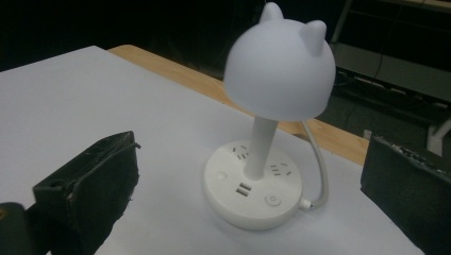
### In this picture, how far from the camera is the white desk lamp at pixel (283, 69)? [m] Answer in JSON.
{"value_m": 0.159}

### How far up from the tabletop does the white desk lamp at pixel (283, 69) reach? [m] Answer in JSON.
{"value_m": 0.199}

